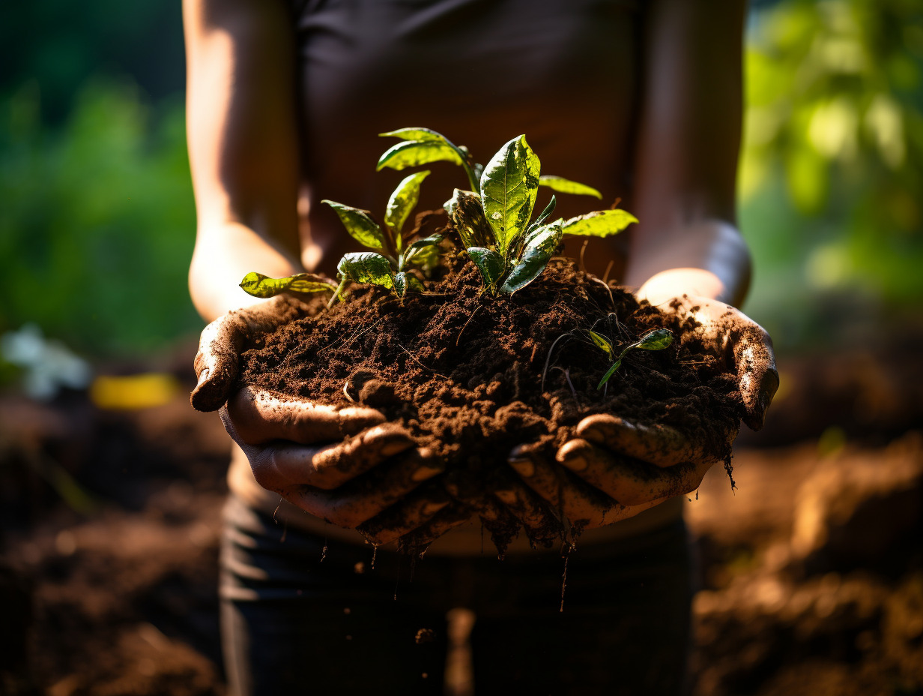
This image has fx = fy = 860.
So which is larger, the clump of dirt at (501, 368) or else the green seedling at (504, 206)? the clump of dirt
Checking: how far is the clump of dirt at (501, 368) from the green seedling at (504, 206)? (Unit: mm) 87 mm
